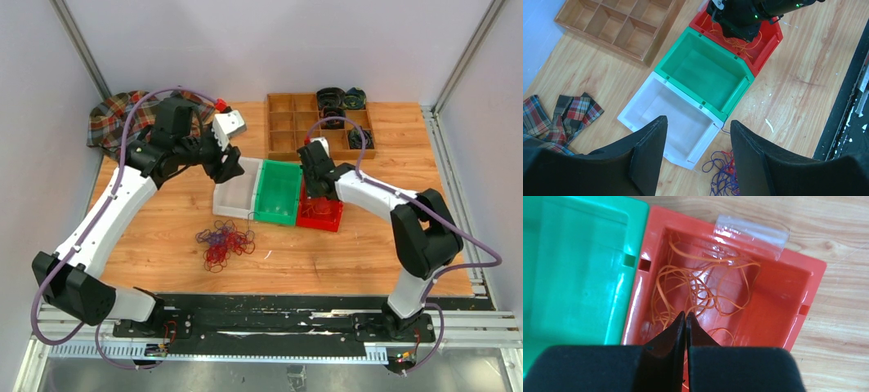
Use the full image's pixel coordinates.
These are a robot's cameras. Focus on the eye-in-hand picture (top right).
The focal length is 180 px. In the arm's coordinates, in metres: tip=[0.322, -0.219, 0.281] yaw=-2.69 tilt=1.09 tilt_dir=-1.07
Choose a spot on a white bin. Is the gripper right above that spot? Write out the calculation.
White bin: at (639, 107)
Where the gripper would land: (710, 132)
Offset right in the picture ≈ -0.155 m
Offset up in the picture ≈ 0.051 m
Picture right, in the arm's axes = (cos(yaw), sin(yaw)) = (cos(-2.69), sin(-2.69)) = (-0.900, -0.436)
Picture up, in the arm's axes = (-sin(yaw), cos(yaw)) = (0.436, -0.900)
Move = offset right * picture right + offset up * picture up = -0.155 * (-0.900, -0.436) + 0.051 * (0.436, -0.900) = (0.162, 0.022) m
Target = tip + move = (0.322, -0.219) + (0.162, 0.022) = (0.484, -0.197) m
Length of the move = sqrt(0.162^2 + 0.022^2) = 0.163 m
Lined up (within 0.02 m)? 0.163 >= 0.02, so no
